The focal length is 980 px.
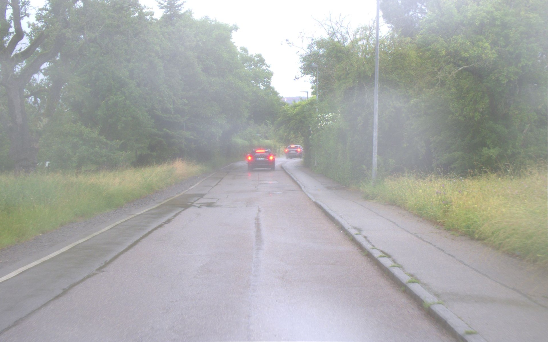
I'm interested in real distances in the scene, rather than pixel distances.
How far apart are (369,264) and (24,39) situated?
22.1 meters

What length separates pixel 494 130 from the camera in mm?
27184

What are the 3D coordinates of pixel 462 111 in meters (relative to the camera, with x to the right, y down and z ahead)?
(5.42, -1.59, 27.89)

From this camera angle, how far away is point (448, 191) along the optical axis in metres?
21.1

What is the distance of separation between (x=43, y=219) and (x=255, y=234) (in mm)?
4569

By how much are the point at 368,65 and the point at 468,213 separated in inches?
755

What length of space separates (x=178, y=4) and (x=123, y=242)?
45810 mm

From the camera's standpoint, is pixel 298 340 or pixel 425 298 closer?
pixel 298 340

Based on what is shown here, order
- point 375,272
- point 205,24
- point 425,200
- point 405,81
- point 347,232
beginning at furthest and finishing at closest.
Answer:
point 205,24 → point 405,81 → point 425,200 → point 347,232 → point 375,272

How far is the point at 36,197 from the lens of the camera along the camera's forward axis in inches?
854

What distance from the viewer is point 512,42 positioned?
25269 millimetres

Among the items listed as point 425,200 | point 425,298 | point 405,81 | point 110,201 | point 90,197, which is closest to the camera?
point 425,298

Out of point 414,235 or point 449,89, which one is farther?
point 449,89

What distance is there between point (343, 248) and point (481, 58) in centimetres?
1149

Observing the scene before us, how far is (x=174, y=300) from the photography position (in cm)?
1044

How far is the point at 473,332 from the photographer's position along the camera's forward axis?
7831mm

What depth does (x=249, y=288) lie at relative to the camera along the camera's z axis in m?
11.5

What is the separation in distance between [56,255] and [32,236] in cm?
299

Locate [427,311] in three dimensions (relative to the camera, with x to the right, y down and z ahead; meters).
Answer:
(1.50, 1.38, 9.40)

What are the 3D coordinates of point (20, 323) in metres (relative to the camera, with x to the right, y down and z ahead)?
(-2.30, 1.42, 8.94)

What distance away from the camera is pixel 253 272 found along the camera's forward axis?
1287cm

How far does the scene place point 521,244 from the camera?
10986mm
